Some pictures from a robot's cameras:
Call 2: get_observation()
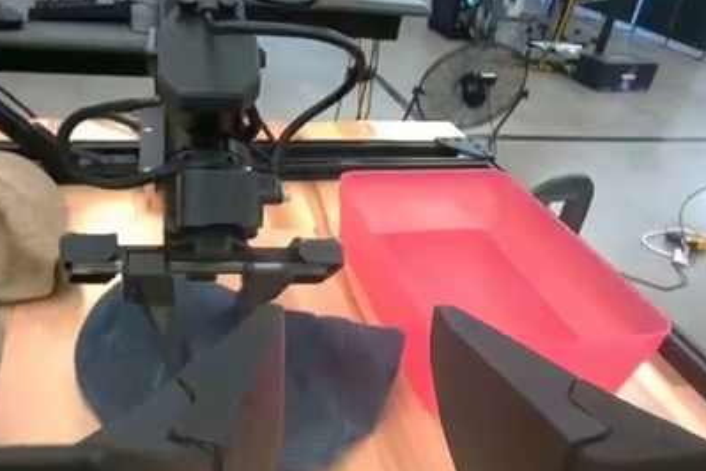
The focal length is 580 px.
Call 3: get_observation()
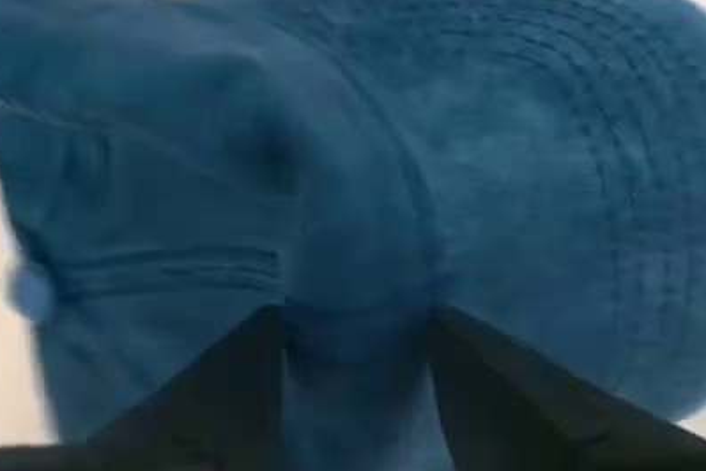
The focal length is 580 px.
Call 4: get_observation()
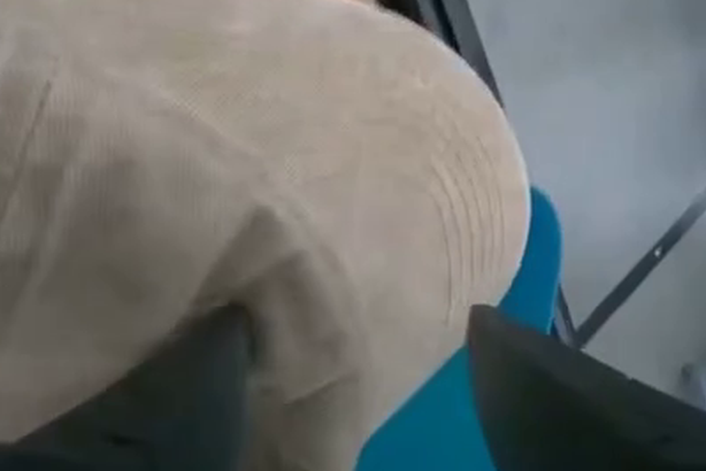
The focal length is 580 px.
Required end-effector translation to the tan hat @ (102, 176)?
4.3 centimeters to the left, 3.3 centimeters up and 1.1 centimeters back

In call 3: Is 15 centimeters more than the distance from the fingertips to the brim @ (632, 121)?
yep

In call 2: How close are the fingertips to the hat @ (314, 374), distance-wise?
30.2 centimeters

